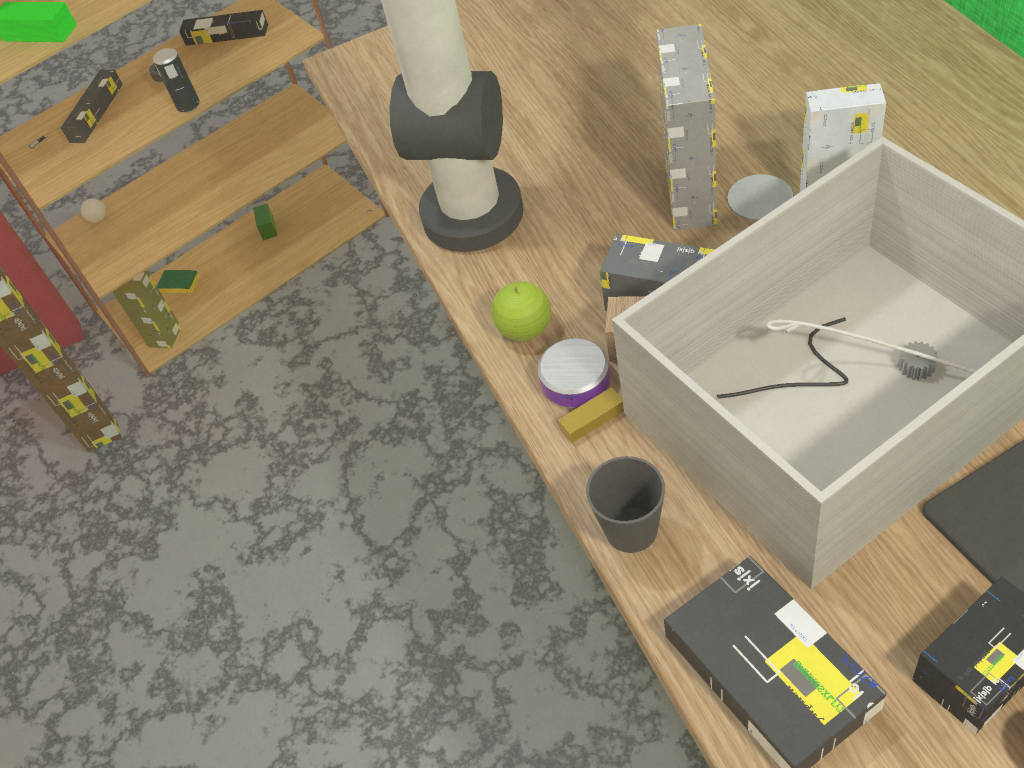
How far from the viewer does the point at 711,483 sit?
119.4 centimetres

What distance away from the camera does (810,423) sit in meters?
1.25

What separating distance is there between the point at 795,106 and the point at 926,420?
696 mm

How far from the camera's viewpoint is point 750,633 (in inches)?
42.05

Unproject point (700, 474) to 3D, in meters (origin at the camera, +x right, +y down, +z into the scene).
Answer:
(0.206, 0.099, 1.206)

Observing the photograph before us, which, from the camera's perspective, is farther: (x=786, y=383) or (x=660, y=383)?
(x=786, y=383)

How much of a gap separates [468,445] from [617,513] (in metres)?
1.24

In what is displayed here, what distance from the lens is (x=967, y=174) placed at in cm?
144.6

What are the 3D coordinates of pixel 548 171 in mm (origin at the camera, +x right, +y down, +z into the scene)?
(52, -303, 1578)

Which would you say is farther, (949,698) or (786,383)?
(786,383)

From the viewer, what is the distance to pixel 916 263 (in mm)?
1335

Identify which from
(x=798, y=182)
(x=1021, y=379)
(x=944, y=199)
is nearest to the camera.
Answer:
(x=1021, y=379)

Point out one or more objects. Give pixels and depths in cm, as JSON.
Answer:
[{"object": "coaster", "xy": [758, 196], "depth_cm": 147.6}]

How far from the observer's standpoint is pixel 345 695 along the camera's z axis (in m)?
2.12

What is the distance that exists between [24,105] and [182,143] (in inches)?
25.83

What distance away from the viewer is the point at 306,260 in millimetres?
2871

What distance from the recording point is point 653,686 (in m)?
2.04

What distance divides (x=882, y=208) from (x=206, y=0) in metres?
3.02
